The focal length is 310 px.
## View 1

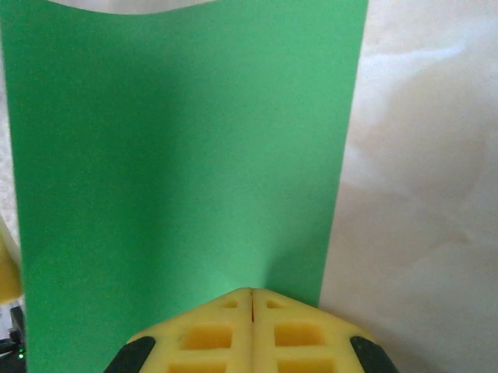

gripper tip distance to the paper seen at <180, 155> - 2 inches
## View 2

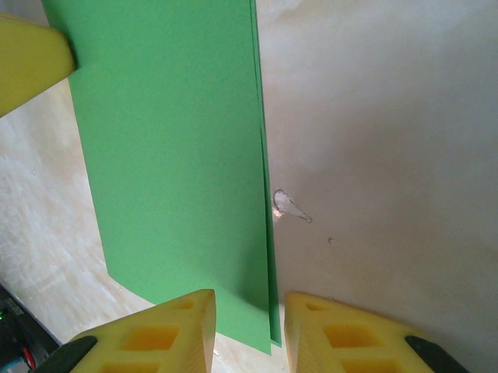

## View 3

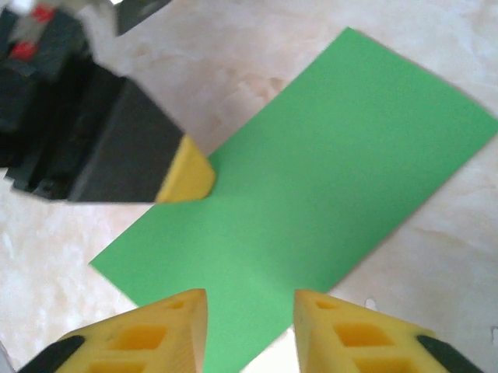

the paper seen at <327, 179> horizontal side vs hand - right
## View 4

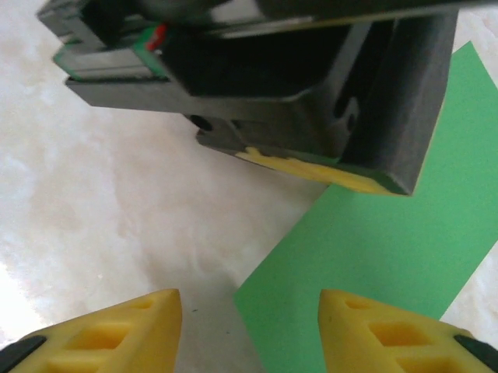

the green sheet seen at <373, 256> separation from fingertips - 3 inches
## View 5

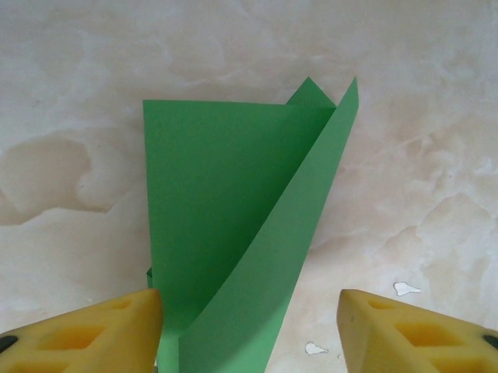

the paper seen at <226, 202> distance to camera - 4 inches
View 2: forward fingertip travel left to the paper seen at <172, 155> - 1 inch
